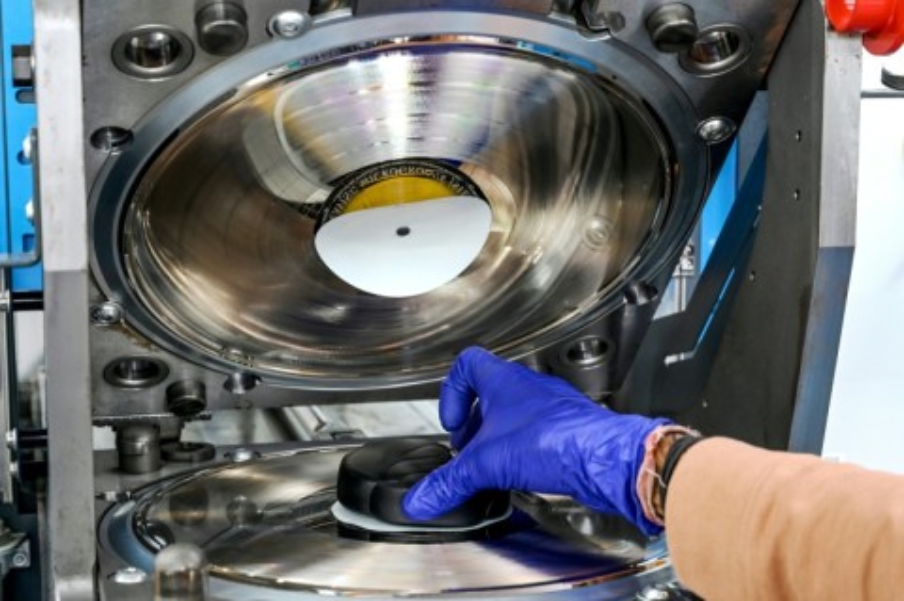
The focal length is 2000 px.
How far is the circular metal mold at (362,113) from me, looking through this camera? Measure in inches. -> Roughly 48.6 inches.
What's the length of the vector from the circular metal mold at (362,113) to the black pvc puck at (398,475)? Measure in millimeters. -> Roughly 224 millimeters.
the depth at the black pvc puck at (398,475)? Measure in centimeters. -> Roughly 122.6 centimeters.
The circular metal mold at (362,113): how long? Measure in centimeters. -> Roughly 39.8 centimeters.
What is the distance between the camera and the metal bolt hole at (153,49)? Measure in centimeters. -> Roughly 112.4 centimeters.
